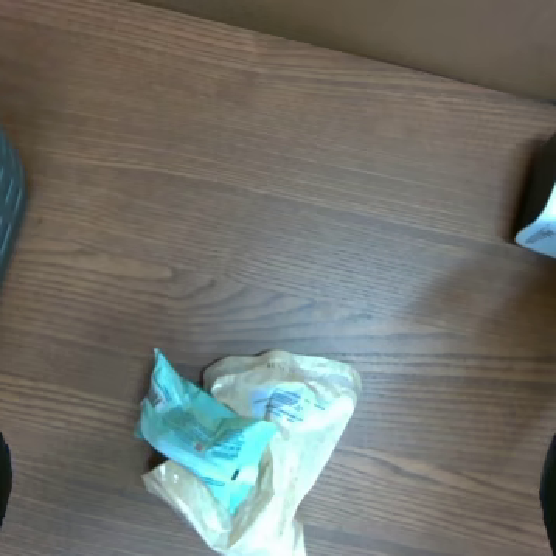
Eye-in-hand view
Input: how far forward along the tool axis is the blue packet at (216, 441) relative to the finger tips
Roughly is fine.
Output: 21 centimetres along the approach axis.
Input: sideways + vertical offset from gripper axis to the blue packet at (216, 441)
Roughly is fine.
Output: You'd move 4 centimetres left and 20 centimetres down.
